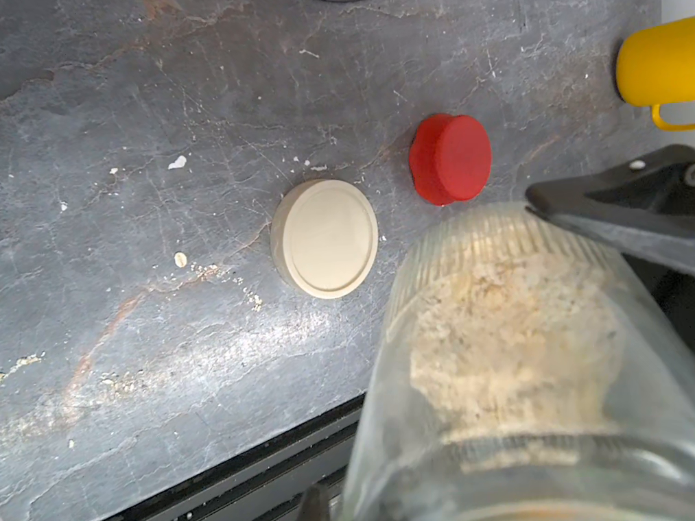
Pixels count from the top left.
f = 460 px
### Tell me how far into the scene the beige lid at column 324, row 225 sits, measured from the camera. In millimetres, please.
318 mm.

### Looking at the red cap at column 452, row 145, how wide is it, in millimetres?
71 mm.

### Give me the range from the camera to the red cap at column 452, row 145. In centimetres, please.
36.5 cm.

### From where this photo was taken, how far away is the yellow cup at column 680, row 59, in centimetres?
47.8 cm.

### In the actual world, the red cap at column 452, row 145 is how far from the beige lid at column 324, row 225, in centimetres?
12.5 cm.

